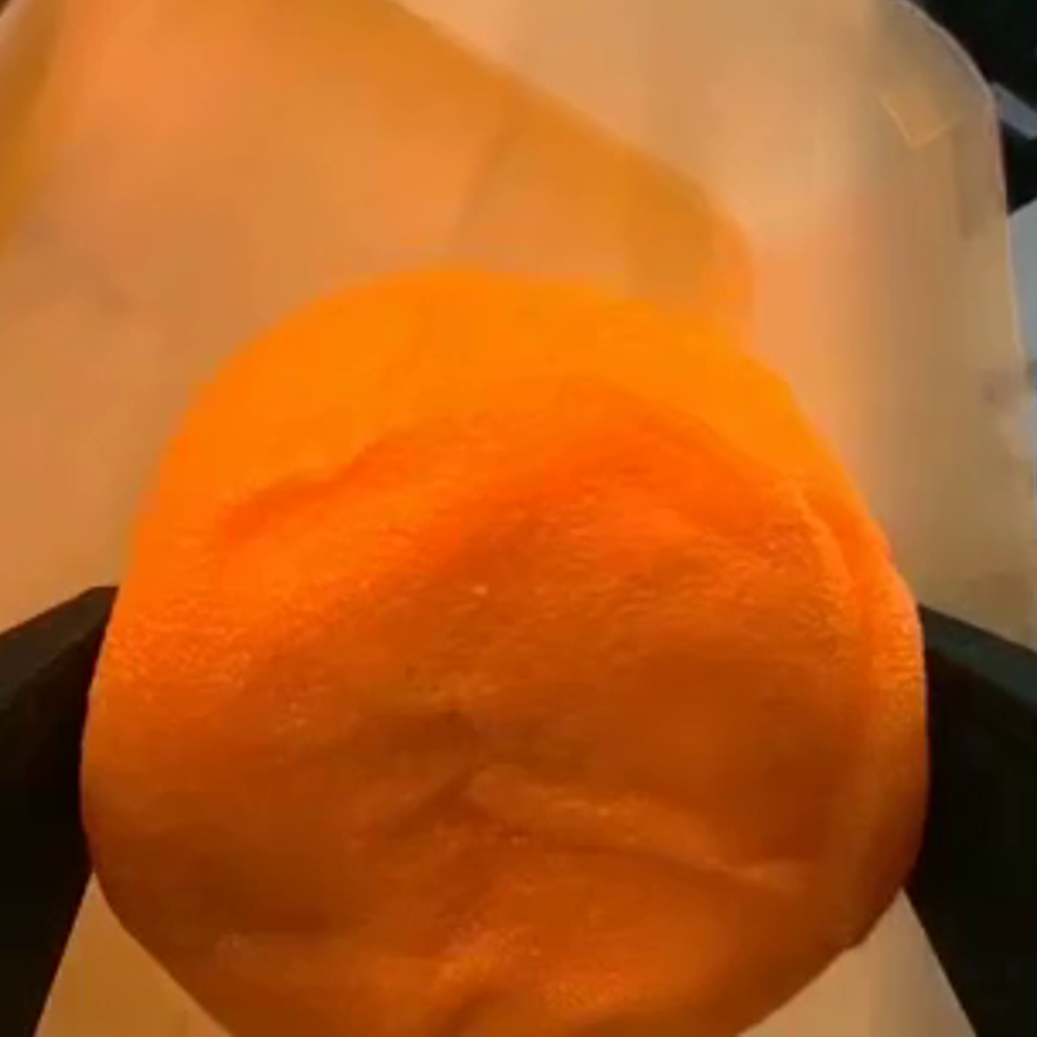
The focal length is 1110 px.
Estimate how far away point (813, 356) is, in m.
0.285
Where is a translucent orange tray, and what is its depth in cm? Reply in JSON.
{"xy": [414, 35], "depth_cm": 27.2}
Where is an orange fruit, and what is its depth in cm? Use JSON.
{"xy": [503, 741], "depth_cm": 7.9}
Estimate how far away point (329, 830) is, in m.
0.078
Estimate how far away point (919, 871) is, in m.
0.090
